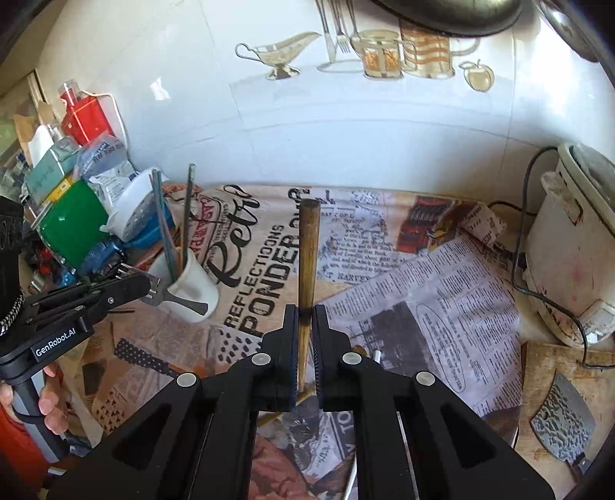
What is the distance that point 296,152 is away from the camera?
0.384m

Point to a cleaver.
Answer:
(565, 419)

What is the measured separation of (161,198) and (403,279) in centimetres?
37.9

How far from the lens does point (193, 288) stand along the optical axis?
30.6 centimetres

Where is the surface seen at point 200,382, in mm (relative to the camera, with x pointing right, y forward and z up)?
(-33, 64, -42)

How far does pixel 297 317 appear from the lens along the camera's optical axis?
10.7 cm

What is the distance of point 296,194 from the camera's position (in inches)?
16.15

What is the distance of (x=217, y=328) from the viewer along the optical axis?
33.0cm

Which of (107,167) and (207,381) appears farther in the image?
(107,167)

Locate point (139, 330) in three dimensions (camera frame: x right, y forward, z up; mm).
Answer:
(-304, 354, -143)

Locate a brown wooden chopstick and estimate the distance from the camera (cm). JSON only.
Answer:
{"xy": [308, 254], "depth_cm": 9.9}

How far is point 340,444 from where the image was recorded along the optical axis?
19.7cm

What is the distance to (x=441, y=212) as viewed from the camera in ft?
1.151

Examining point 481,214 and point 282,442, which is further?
point 481,214

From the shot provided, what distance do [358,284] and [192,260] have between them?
23.6 cm

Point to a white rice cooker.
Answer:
(569, 262)

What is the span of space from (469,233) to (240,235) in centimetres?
42.6

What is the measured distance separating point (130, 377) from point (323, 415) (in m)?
0.330

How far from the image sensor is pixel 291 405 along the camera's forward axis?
0.067 metres

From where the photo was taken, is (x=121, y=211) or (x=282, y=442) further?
(x=121, y=211)
